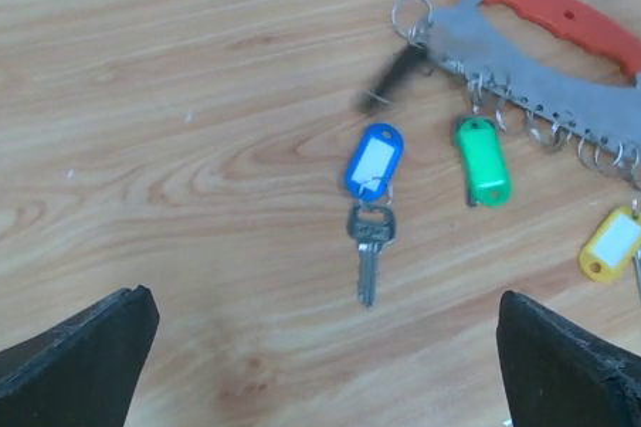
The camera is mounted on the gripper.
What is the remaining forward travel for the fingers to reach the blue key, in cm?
About 14.8 cm.
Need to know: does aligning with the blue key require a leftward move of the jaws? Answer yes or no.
No.
